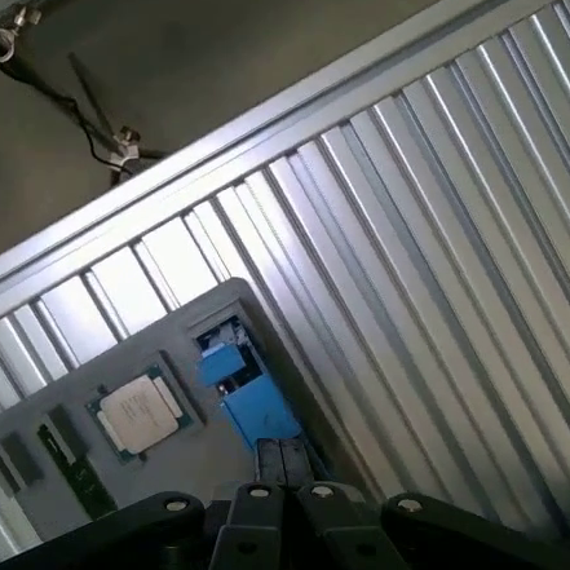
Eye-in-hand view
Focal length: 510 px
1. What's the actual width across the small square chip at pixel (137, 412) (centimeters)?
approximately 4.9 cm
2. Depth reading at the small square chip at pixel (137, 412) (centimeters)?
approximately 32.5 cm
